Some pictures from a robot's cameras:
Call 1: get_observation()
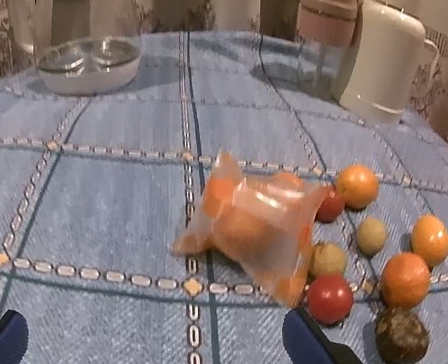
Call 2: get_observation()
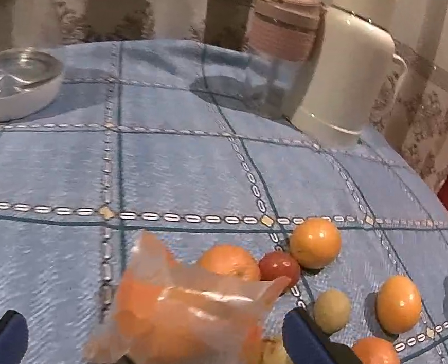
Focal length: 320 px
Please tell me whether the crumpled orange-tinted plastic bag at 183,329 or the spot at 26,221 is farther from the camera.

The spot at 26,221, I'd say.

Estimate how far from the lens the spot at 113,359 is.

Approximately 12.2 centimeters.

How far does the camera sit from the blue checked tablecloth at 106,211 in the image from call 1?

Its depth is about 21.5 centimeters.

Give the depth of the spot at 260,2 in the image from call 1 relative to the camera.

About 49.8 centimeters from the camera.

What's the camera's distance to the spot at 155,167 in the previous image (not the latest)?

The camera is 26.3 centimeters from the spot at 155,167 in the previous image (not the latest).

